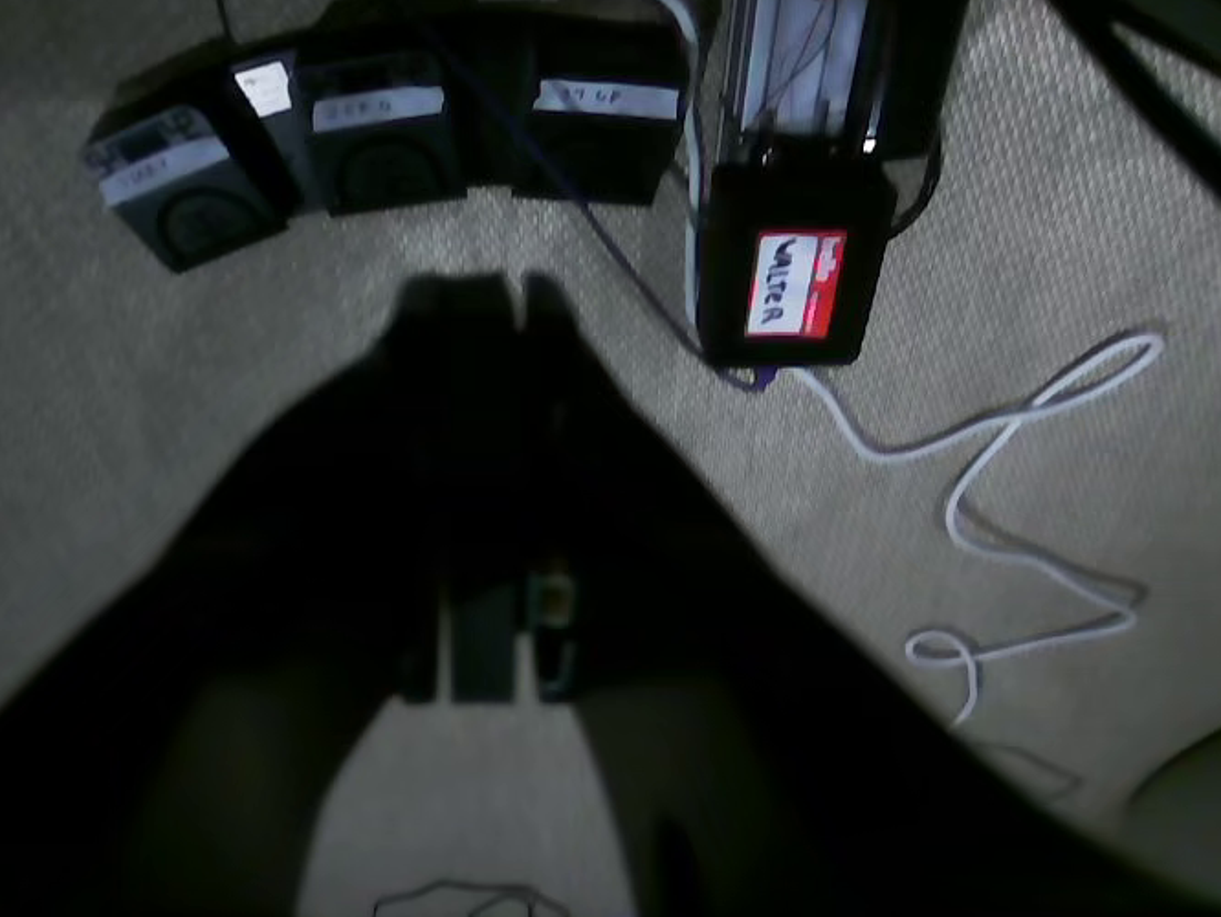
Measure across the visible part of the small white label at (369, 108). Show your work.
Actual size ≈ 8.4 cm
Edges: (312, 117), (444, 97)
Apparent size = √((444 - 312)² + (117 - 97)²) = 134 px
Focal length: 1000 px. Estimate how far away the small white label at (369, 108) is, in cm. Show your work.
Distance from the camera = focal length · actual size / apparent size = 1000 · 8.4 / 134 = 62.7 cm
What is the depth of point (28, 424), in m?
0.839
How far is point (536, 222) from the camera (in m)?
0.715
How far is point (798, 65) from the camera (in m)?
0.559
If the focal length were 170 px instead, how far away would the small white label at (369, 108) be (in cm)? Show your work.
Distance from the camera = focal length · actual size / apparent size = 170 · 8.4 / 134 = 10.7 cm
